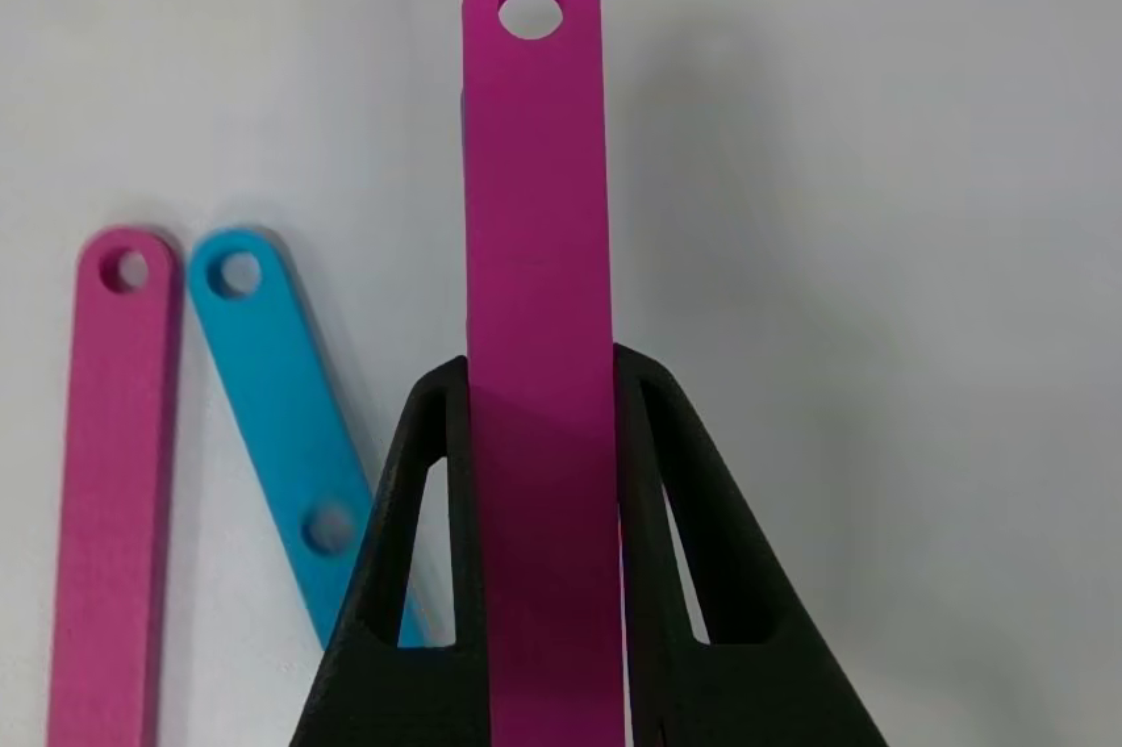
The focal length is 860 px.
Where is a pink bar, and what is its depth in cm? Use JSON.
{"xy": [533, 104], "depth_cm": 12.0}
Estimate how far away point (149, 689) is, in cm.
15.9
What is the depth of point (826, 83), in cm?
16.4
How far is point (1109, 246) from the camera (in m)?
0.162
